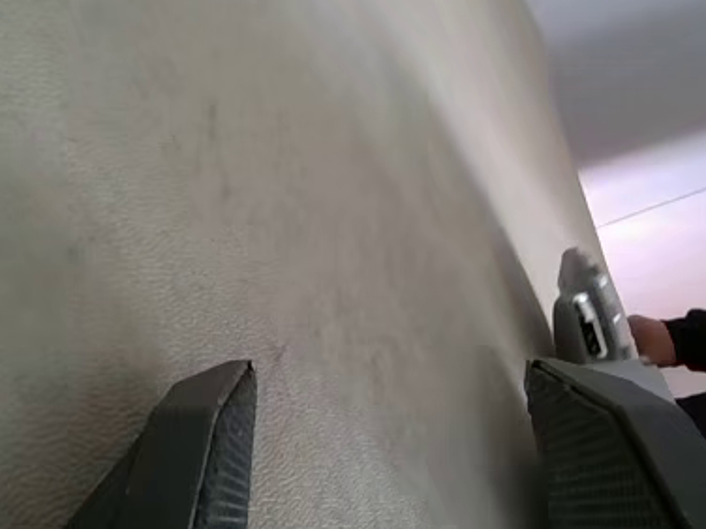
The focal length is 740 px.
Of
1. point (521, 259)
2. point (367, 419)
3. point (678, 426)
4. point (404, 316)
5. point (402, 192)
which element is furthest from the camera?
point (521, 259)

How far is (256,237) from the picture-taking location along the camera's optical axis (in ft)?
0.443

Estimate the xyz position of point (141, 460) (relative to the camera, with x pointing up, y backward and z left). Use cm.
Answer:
(-2.2, -7.9, 2.3)

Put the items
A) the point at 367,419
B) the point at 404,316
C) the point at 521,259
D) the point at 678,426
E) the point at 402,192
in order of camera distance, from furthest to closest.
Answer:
the point at 521,259
the point at 402,192
the point at 404,316
the point at 367,419
the point at 678,426

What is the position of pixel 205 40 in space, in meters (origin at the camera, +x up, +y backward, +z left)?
(0.045, -0.148, 0.030)

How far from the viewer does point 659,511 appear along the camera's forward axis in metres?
0.066

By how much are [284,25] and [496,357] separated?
0.432 ft

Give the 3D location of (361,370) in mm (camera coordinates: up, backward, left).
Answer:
(-23, -159, -1)

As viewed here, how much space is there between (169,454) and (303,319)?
2.34 inches

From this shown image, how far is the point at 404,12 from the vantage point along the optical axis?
31.6cm

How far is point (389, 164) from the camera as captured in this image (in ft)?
0.755

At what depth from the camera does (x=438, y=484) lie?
0.167m

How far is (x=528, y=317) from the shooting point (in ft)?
1.040

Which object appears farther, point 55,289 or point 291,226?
point 291,226

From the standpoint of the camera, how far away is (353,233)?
18.3 centimetres

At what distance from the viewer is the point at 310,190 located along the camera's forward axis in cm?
17.1

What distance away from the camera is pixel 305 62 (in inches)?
7.77

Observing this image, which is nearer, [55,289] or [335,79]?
[55,289]

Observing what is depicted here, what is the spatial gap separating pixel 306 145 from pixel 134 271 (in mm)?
84

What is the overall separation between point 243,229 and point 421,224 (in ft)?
0.368

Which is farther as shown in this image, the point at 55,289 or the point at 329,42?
the point at 329,42

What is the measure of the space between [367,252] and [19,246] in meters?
0.109
